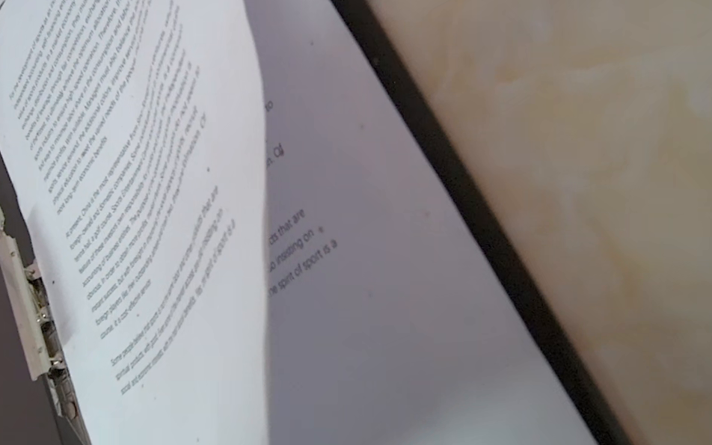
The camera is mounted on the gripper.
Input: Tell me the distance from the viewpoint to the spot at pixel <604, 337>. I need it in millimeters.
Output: 115 millimeters
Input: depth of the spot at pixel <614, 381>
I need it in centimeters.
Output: 11.5 centimeters
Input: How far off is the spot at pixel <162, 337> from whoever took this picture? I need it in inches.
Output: 7.4 inches
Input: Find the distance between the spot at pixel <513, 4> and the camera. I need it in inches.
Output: 4.6 inches
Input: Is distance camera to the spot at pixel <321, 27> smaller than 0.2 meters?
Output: Yes
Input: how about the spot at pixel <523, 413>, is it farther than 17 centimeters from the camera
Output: No
